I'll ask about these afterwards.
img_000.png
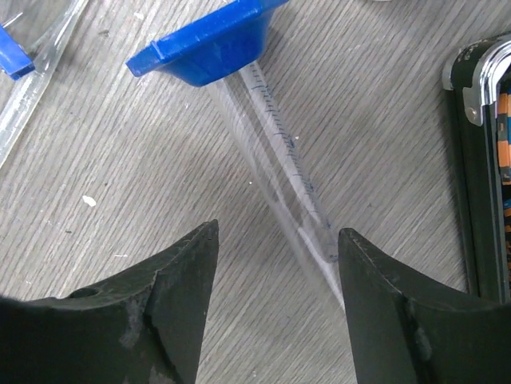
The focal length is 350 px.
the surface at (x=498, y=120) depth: 121 millimetres
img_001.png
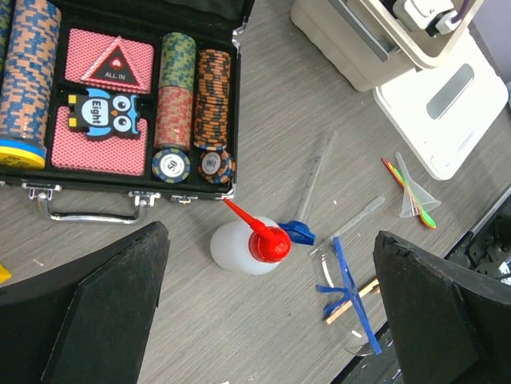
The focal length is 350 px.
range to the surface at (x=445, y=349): 84 millimetres
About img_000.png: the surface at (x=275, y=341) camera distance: 193 millimetres
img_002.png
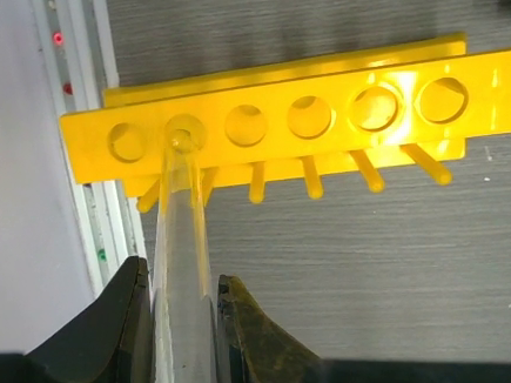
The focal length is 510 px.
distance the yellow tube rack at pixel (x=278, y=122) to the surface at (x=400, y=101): 59 millimetres
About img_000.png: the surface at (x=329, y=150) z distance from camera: 157 millimetres
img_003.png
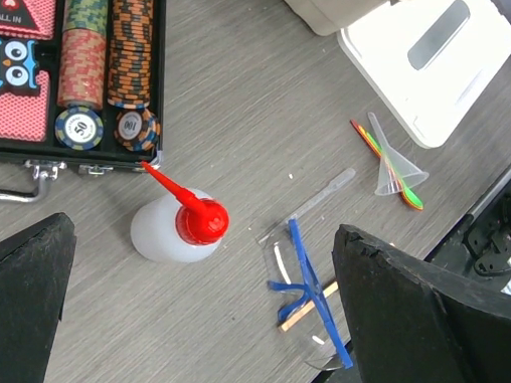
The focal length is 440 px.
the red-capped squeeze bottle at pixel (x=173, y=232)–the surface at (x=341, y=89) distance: 331 millimetres
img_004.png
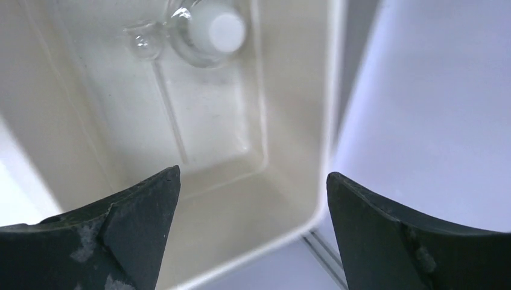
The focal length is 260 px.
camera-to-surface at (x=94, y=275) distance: 73 millimetres
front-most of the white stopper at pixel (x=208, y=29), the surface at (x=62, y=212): the surface at (x=62, y=212)
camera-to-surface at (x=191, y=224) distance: 282 millimetres
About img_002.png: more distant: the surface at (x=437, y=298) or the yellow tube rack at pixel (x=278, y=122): the surface at (x=437, y=298)
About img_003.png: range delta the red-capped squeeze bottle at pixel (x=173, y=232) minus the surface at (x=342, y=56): -245 millimetres
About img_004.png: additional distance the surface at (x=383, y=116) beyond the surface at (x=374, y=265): 314 millimetres
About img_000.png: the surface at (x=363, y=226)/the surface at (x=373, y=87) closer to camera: the surface at (x=373, y=87)
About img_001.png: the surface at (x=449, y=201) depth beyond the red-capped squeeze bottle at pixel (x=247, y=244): 251 millimetres
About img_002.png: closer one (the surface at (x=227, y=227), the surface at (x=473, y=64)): the surface at (x=473, y=64)
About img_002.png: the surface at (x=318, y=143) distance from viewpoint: 264 millimetres
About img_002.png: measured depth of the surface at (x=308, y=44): 336 millimetres
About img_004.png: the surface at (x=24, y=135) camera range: 136 millimetres
